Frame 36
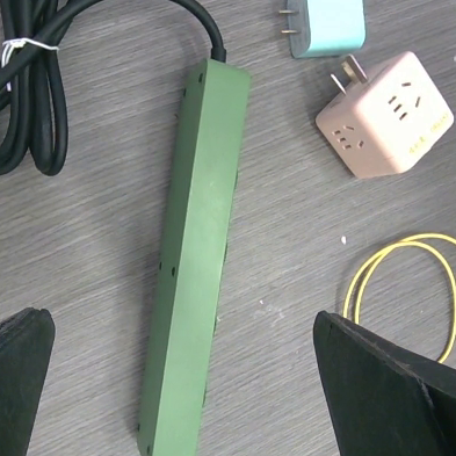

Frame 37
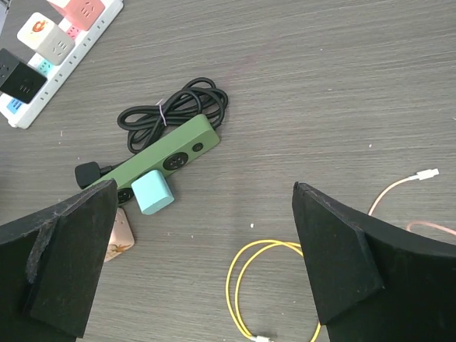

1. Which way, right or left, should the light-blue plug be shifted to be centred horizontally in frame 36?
left
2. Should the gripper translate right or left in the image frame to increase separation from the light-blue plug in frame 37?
right
